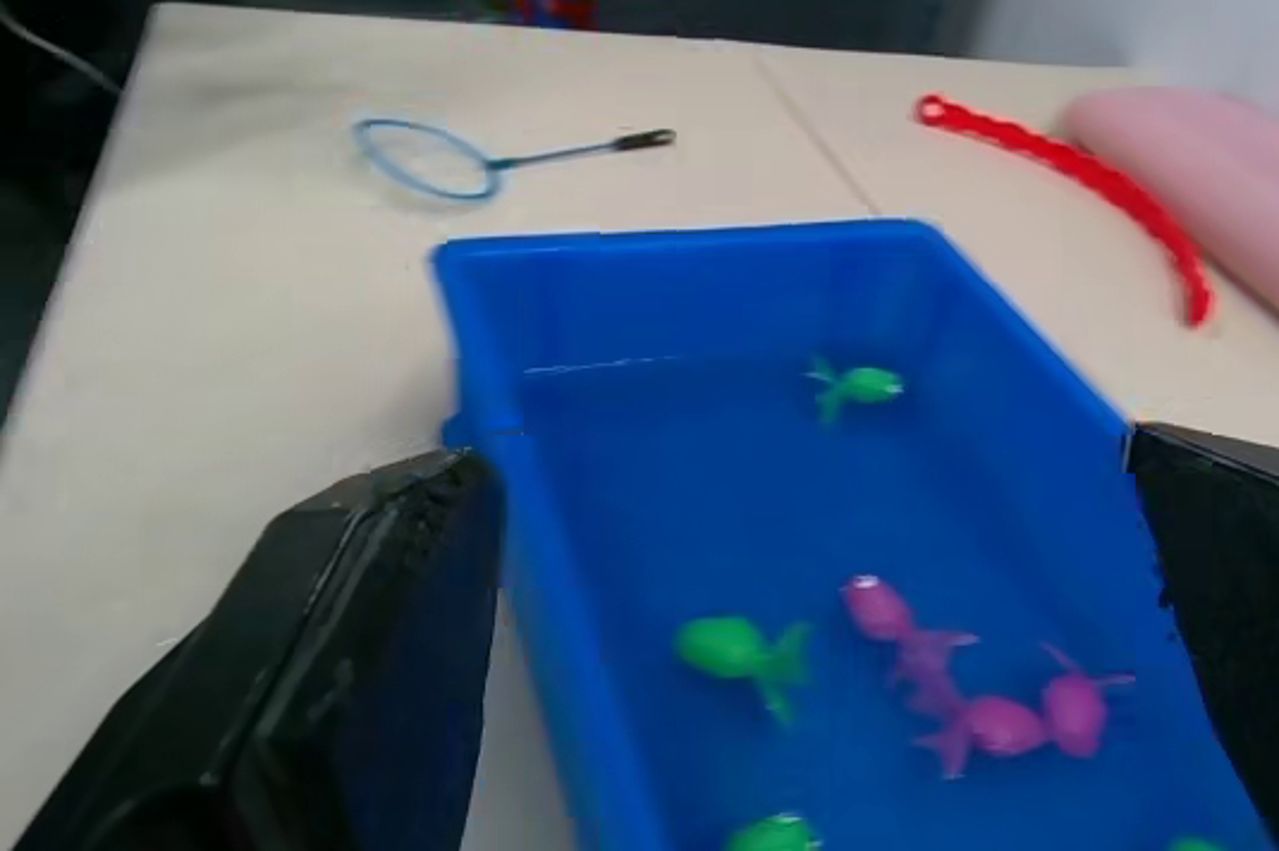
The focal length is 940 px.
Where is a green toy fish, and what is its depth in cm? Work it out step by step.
Location: (866, 386)
Edge pixels: (820, 392), (888, 371)
Apparent span = √((888 - 820)² + (392 - 371)²) = 71 px
Actual span ≈ 2.8 cm
Distance = focal length · actual span / apparent span = 940 · 2.8 / 71 = 37.1 cm
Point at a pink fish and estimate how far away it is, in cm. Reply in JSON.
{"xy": [1074, 706], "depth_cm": 25.8}
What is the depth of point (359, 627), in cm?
6.4
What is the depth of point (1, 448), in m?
0.296
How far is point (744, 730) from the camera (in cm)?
24.7
